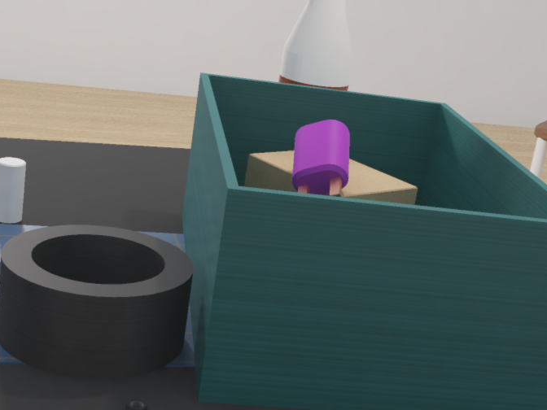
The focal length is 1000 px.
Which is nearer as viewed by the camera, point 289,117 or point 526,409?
point 526,409

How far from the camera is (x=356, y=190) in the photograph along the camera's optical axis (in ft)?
2.166

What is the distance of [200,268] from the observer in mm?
603

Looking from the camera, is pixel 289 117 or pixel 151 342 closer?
pixel 151 342

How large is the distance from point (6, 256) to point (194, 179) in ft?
0.654

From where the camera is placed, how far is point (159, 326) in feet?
1.812

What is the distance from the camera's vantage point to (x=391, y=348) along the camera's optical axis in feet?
1.770

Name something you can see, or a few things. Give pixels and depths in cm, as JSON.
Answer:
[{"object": "plug", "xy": [321, 158], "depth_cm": 64.0}, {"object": "cylinder", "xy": [9, 190], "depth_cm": 73.8}]

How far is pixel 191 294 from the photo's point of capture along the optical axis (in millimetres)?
648

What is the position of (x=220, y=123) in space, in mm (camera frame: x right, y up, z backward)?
(-33, 51, -631)

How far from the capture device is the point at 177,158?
0.985 metres

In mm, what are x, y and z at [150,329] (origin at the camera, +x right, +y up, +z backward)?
(-67, -68, -548)

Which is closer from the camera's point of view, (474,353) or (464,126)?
(474,353)

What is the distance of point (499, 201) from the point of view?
661 mm

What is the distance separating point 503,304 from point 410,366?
0.060 metres

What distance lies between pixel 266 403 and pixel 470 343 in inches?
4.52

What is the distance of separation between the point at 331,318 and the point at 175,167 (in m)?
0.450

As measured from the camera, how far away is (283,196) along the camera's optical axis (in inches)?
19.89
